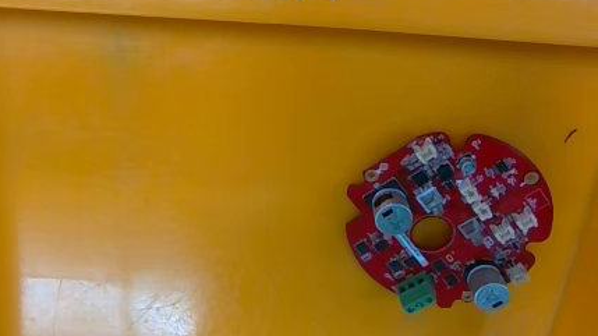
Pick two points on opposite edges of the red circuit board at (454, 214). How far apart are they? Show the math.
Real span ≈ 9.1 cm
Endpoints: (353, 249), (545, 183)
Span in pixels = √((545 - 353)² + (249 - 183)²) = 203 px
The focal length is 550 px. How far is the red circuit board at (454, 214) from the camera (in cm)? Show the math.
Depth = focal length × real span / span in pixels = 550 × 9.1 / 203 = 24.7 cm
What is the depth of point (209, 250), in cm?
26.4
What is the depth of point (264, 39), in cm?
22.9
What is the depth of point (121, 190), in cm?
25.2
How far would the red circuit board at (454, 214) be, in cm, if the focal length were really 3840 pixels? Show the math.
Depth = focal length × real span / span in pixels = 3840 × 9.1 / 203 = 172.1 cm
